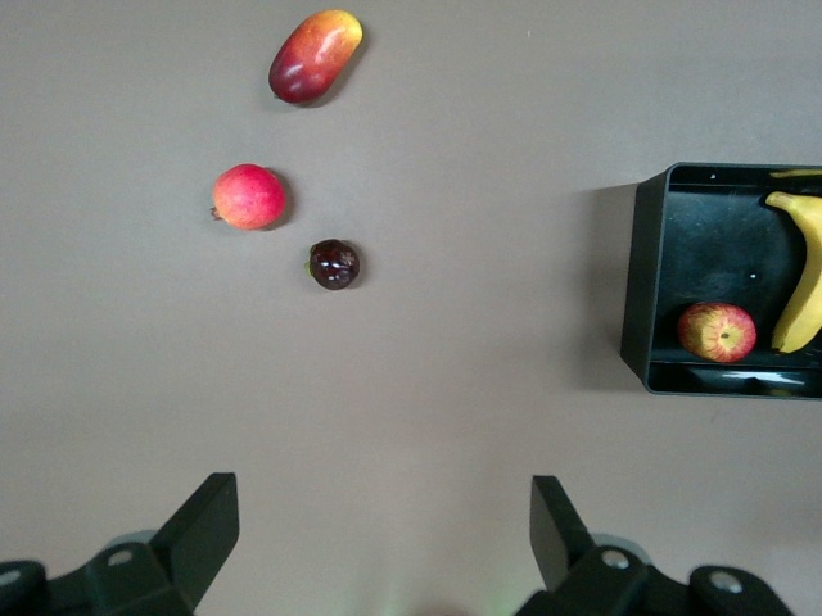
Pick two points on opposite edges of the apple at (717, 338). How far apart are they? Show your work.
Actual span ≈ 6.7 cm
Opposite edges: (717, 303), (717, 362)
Apparent span = 362 - 303 = 59 px
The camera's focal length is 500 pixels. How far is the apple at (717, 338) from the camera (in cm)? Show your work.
Distance from the camera = focal length · actual span / apparent span = 500 · 6.7 / 59 = 56.8 cm
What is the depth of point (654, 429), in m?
0.641
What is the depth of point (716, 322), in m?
0.550
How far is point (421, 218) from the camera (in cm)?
61.2
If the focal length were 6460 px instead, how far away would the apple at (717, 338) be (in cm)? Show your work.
Distance from the camera = focal length · actual span / apparent span = 6460 · 6.7 / 59 = 733.6 cm
